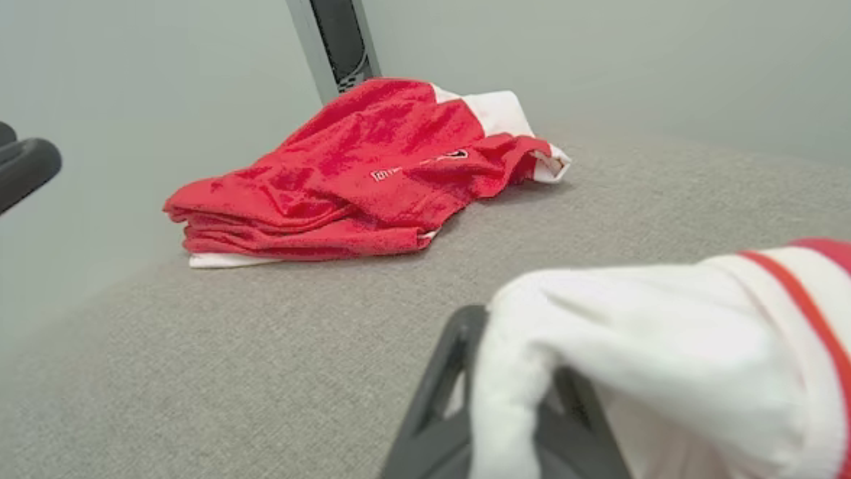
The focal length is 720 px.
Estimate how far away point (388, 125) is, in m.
0.51
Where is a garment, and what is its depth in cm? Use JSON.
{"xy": [287, 217], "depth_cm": 42.7}
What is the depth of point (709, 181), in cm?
40.2
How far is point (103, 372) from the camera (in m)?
0.38
